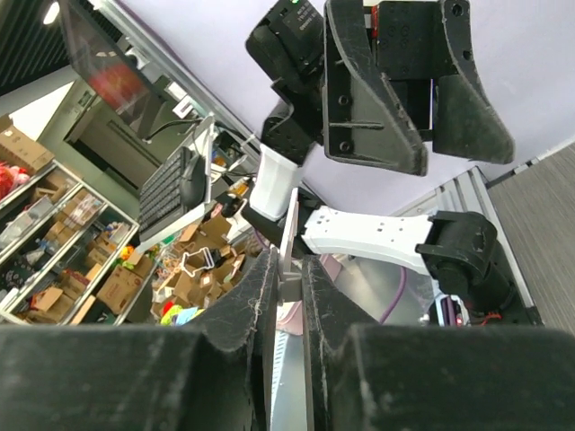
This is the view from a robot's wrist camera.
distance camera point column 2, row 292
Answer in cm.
Approximately 310.6 cm.
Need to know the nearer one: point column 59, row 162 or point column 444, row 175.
Point column 444, row 175, it seems.
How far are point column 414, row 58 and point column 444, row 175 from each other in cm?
Close to 55.5 cm.
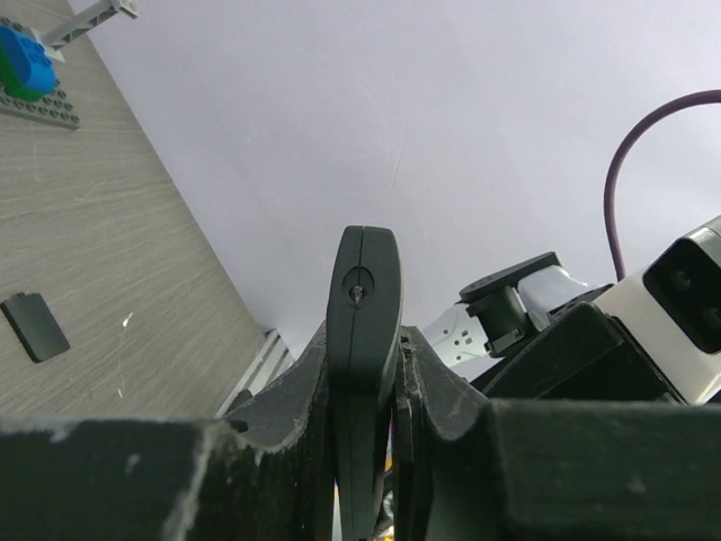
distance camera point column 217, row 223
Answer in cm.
Approximately 82.4 cm.
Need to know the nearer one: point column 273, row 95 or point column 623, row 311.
Point column 623, row 311, it seems.
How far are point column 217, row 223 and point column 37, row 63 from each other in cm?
Close to 35.5 cm.
